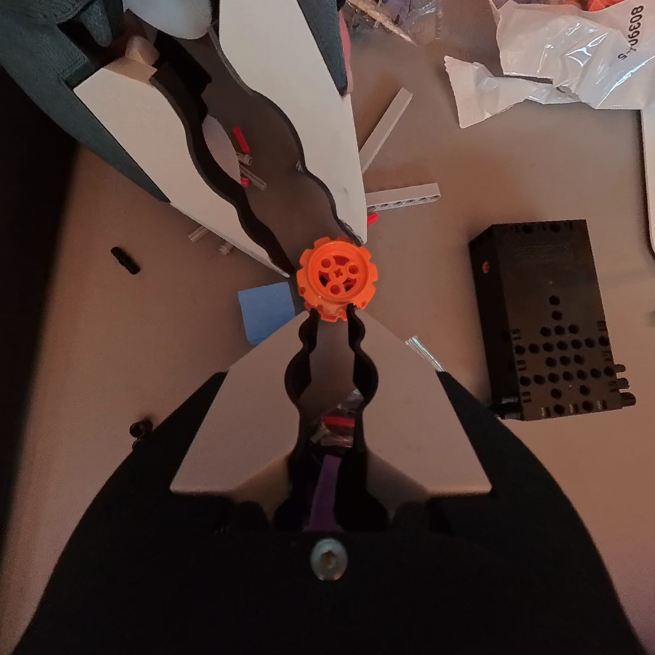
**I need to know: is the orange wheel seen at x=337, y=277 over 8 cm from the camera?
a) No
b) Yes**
b) Yes

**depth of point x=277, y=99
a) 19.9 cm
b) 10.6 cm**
b) 10.6 cm

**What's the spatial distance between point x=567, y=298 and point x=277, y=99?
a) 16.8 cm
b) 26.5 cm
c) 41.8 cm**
a) 16.8 cm

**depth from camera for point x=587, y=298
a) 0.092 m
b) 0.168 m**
b) 0.168 m

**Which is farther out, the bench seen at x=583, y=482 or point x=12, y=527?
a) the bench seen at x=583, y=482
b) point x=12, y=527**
a) the bench seen at x=583, y=482

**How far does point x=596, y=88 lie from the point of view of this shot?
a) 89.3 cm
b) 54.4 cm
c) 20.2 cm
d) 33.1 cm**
c) 20.2 cm

